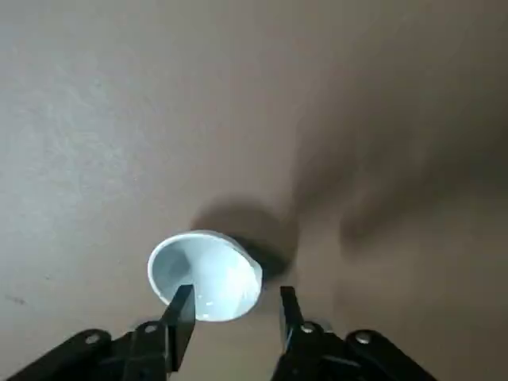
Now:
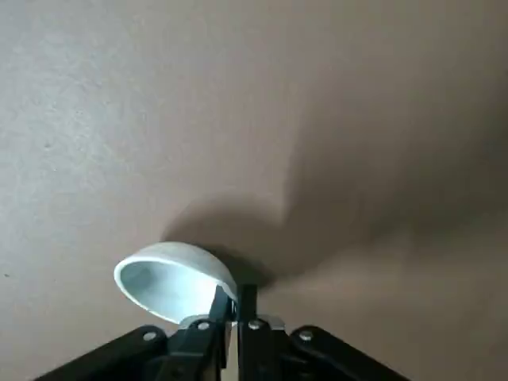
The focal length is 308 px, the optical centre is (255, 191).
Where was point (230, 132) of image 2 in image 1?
[238, 140]
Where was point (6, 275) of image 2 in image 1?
[47, 277]
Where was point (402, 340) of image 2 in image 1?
[402, 323]
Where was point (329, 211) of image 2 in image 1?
[326, 205]
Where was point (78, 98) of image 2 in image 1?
[112, 119]
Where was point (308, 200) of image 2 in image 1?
[307, 196]
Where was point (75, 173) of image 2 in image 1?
[108, 182]
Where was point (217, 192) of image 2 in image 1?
[229, 192]
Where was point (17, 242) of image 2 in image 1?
[57, 246]
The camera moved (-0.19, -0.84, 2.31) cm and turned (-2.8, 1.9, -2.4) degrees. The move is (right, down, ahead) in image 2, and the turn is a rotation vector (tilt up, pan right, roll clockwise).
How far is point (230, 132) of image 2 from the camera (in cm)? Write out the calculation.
In image 1: (238, 140)
Lens distortion: small
With the camera's turn undone = (238, 140) rotated by (2.8, -1.9, 2.4) degrees = (230, 123)
Shift in y = 123 - 132 = -9 px, too small to triangulate
Depth by eye ≈ 12.7 cm
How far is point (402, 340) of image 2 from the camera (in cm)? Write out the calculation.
In image 1: (402, 323)
Lens distortion: small
With the camera's turn undone = (402, 323) rotated by (2.8, -1.9, 2.4) degrees = (382, 309)
Shift in y = 309 - 340 = -31 px
Pixels from centre = 309 - 191 = 118 px
Depth = (focal length · move down - pixels from centre · move ahead) / shift = (308 · (-0.84) - 118 · 2.31) / (-31) = (-258.72 - 272.58) / (-31) = -531.3 / (-31) = 17.1 cm
